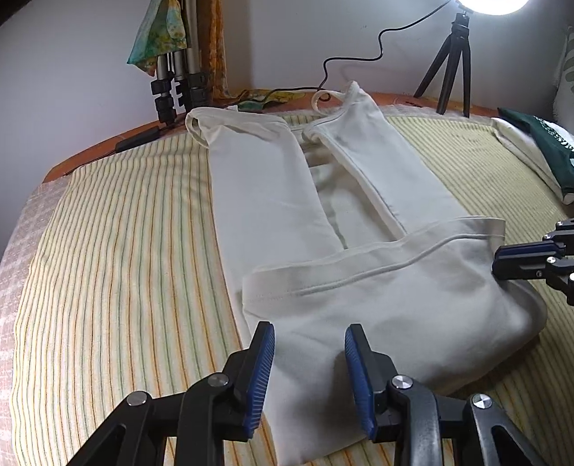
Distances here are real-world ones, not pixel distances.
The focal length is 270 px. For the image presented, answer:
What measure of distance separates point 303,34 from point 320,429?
482mm

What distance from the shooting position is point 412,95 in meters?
0.469

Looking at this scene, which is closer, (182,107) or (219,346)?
(219,346)

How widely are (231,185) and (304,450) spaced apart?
0.203 m

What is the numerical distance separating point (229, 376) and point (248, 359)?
1.1 cm

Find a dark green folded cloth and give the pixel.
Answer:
(543,137)

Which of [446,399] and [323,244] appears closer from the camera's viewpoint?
[446,399]

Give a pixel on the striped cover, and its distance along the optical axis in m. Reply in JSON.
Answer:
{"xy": [125, 261], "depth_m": 0.197}

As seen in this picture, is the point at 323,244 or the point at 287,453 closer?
the point at 287,453

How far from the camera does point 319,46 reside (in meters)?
0.373

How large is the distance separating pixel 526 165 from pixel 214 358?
0.506m

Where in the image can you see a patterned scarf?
(161, 25)

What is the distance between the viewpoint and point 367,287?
5.91 inches

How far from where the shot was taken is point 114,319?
0.537ft

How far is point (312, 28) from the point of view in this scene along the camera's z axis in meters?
0.346

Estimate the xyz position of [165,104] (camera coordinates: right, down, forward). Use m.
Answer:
(-0.179, -0.189, 0.336)

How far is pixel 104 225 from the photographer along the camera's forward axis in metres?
0.228

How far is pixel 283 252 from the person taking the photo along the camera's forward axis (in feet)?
0.605

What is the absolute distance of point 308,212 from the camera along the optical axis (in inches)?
8.24

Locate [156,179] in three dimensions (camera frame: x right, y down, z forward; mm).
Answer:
(-142, -60, 268)
